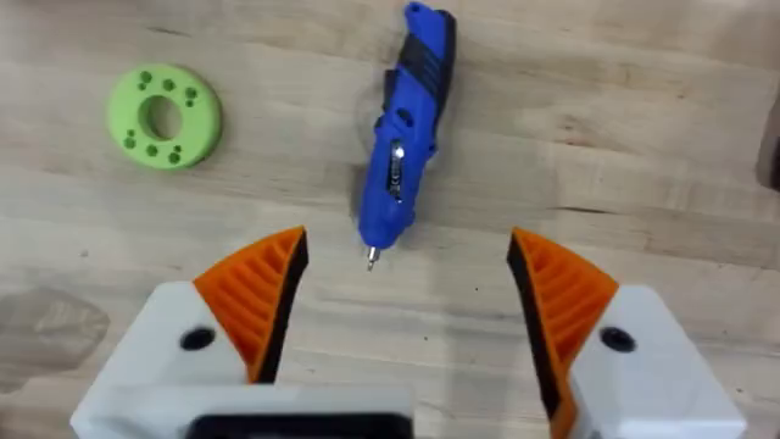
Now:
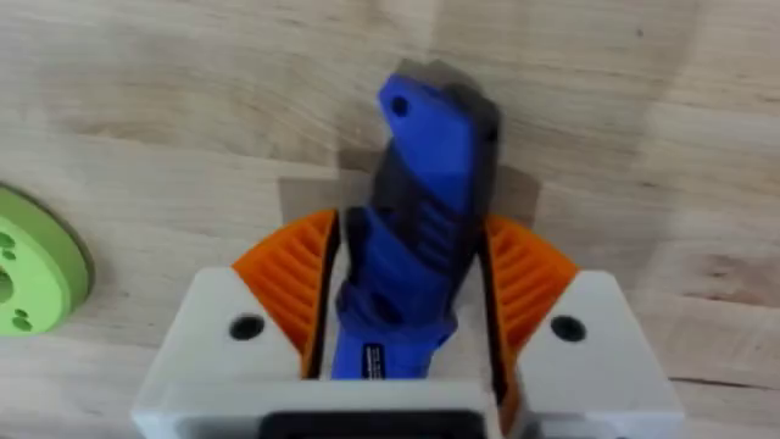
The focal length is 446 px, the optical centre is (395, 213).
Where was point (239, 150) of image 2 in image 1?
[326, 53]
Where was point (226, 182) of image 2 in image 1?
[315, 72]
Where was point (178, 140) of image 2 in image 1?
[294, 47]
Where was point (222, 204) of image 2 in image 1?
[310, 86]
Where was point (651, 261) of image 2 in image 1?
[535, 120]
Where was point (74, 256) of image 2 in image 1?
[216, 114]
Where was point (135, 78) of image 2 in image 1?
[280, 13]
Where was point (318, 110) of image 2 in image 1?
[370, 32]
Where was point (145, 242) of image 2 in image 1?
[258, 111]
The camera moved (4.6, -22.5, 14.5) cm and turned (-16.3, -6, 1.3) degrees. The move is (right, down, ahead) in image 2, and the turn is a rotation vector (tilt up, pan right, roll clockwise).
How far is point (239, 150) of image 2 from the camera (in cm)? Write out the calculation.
In image 1: (326, 53)
Lens distortion: small
Without the rotation = (326, 53) rotated by (16.3, 6, -1.3) degrees = (361, -107)
Disparity in y = -107 - 150 = -257 px
Pixels from centre = -107 - 213 = -320 px
Depth = (focal length × move down - pixels from centre × move ahead) / disparity = (446 × (-22.5) - (-320) × 14.5) / (-257) = (-10035 - (-4640)) / (-257) = -5395 / (-257) = 21.0 cm
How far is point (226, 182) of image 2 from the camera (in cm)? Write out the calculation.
In image 1: (315, 72)
Lens distortion: small
Without the rotation = (315, 72) rotated by (16.3, 6, -1.3) degrees = (350, -81)
Disparity in y = -81 - 182 = -263 px
Pixels from centre = -81 - 213 = -294 px
Depth = (focal length × move down - pixels from centre × move ahead) / disparity = (446 × (-22.5) - (-294) × 14.5) / (-263) = (-10035 - (-4263)) / (-263) = -5772 / (-263) = 21.9 cm
